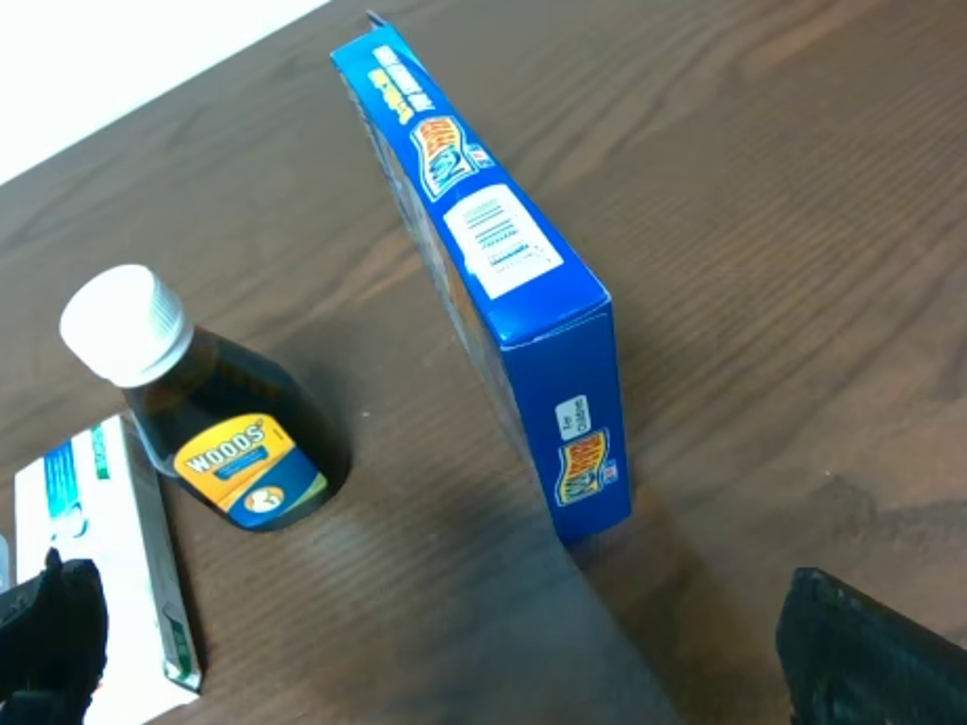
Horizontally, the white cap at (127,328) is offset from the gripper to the left.
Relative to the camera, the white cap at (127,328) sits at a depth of 18 centimeters.
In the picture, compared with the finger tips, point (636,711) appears lower.
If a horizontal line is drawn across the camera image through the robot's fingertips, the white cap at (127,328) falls above it.
